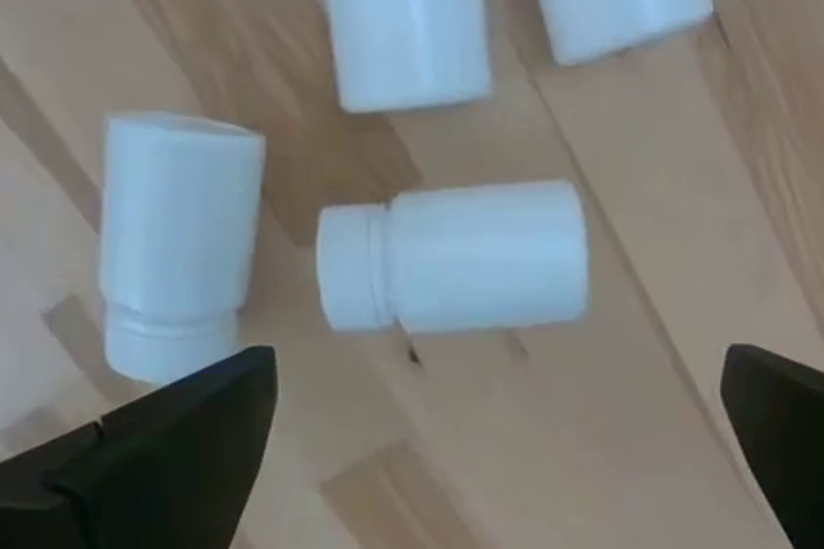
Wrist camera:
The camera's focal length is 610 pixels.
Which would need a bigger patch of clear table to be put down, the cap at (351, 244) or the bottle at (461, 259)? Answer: the bottle
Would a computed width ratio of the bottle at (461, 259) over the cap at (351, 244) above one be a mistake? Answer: no
